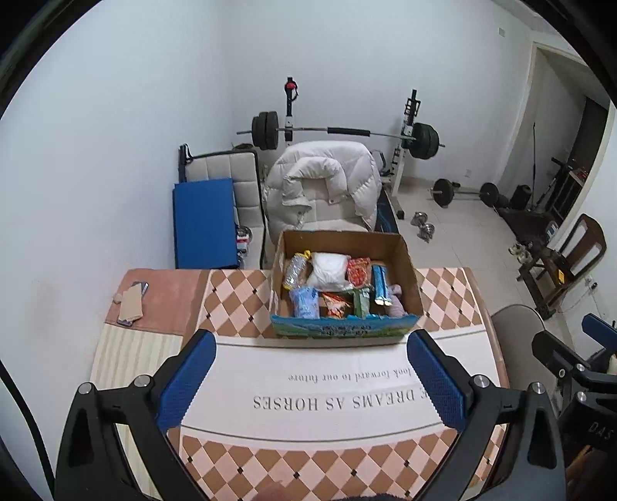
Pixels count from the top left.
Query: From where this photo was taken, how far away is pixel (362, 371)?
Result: 0.5 metres
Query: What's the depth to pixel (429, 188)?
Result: 2.2 metres
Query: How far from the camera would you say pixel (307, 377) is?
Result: 0.5 metres
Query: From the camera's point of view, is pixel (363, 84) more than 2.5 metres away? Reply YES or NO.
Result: NO
